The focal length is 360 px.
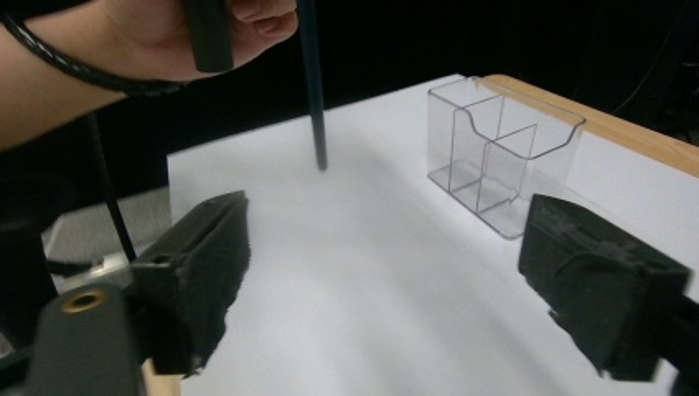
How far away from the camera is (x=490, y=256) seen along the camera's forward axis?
307 millimetres

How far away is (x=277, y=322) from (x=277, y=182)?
196 millimetres

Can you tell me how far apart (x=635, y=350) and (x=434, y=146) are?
1.058ft

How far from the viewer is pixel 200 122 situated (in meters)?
1.302

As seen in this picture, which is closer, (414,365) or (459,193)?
(414,365)

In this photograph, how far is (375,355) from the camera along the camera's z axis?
25.0 cm

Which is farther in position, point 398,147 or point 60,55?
point 398,147

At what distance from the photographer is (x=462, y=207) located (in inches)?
14.24

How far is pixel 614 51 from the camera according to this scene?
1186 millimetres

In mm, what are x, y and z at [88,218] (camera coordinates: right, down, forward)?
(-1184, 96, 1615)

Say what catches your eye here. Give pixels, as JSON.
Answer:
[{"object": "clear plastic compartmented organiser", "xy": [495, 152]}]

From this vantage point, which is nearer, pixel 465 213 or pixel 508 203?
pixel 508 203

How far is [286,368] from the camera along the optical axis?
0.250 meters

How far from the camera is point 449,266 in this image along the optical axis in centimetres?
30.4

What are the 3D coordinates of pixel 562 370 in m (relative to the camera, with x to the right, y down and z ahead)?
(0.137, 0.111, 0.228)

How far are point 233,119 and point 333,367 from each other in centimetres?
122.9

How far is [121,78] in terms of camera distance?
0.250m

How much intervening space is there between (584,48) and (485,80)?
1.187m
